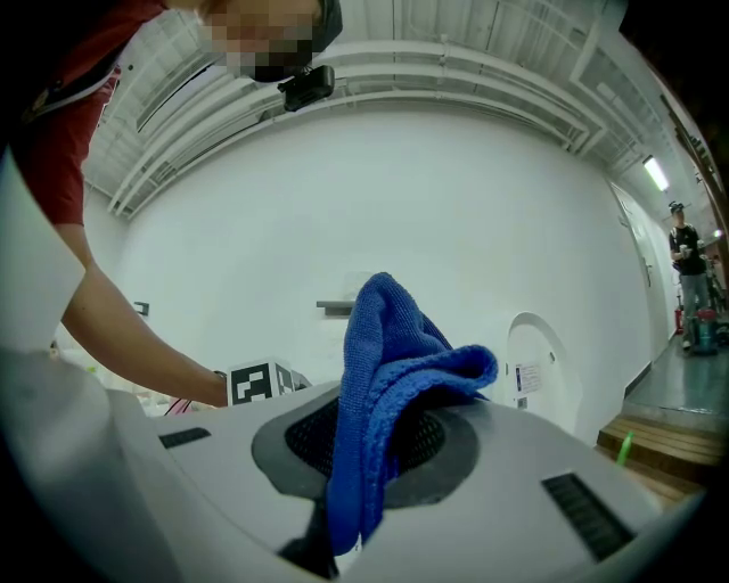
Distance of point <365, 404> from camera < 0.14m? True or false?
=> true
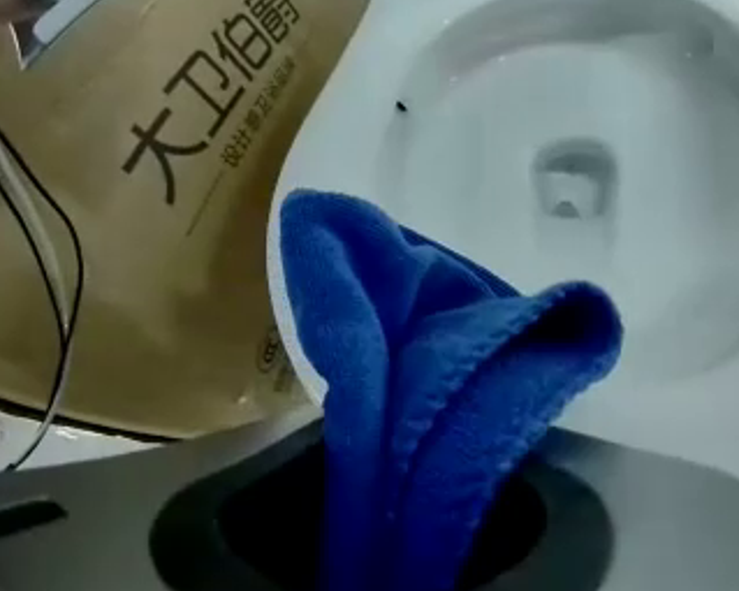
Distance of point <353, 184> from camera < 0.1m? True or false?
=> false
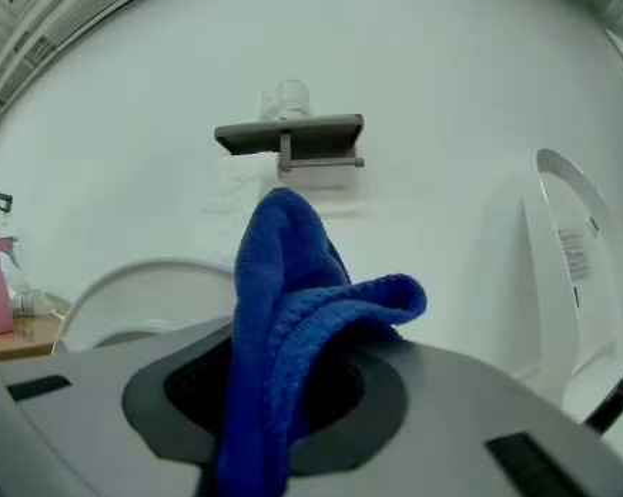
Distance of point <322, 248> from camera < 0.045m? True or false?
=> false
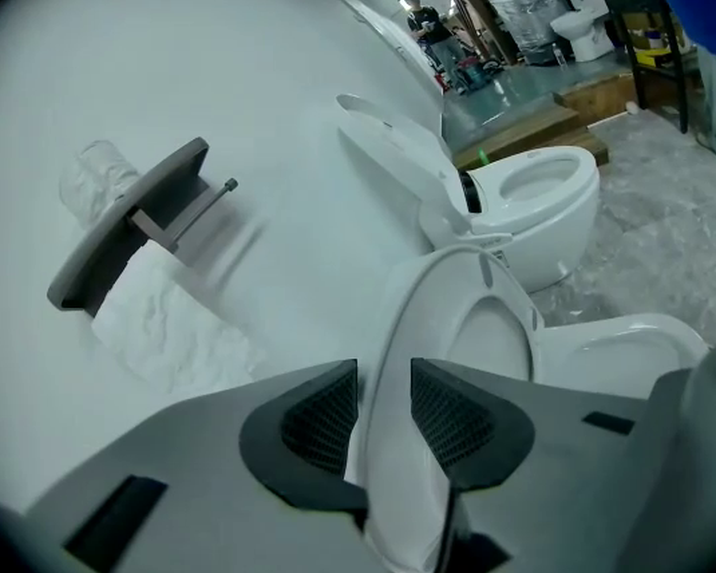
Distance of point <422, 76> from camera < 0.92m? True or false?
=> false
